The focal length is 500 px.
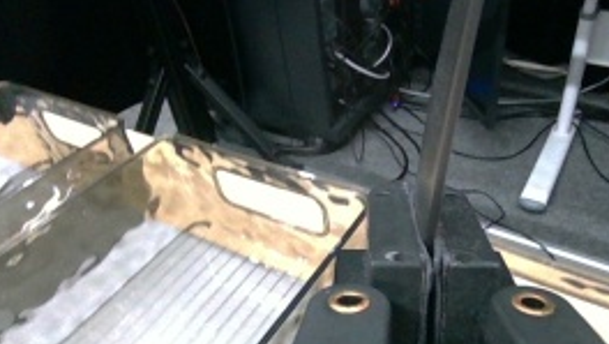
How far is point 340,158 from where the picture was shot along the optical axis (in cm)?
154.9

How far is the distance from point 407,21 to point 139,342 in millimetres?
1644

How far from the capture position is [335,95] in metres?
1.491

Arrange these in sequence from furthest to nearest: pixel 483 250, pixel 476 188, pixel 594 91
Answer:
pixel 594 91
pixel 476 188
pixel 483 250

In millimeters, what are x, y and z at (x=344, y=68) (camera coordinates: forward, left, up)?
(1490, -123, 307)

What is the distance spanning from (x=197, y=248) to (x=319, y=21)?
3.502 ft

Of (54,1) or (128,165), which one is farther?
(54,1)

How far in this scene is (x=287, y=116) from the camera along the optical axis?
152.0 cm

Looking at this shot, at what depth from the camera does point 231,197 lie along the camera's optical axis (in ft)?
1.096

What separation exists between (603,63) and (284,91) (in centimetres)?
90.2

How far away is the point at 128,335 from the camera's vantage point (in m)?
0.303

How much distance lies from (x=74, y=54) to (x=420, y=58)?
1.124 metres

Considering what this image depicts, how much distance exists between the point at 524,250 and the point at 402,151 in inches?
52.65

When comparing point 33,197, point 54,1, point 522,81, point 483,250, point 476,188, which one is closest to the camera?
point 483,250

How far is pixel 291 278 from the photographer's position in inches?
12.57

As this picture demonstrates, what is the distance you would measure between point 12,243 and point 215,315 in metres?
0.120

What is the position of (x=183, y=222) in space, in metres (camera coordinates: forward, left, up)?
(0.369, 0.085, -0.036)

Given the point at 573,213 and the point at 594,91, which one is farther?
the point at 594,91

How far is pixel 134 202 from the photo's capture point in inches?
13.86

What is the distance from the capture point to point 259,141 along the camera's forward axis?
147.6cm

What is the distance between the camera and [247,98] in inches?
60.14

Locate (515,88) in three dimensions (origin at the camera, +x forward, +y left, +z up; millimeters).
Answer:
(1740, -761, 300)

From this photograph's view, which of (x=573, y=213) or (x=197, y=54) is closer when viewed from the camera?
(x=573, y=213)
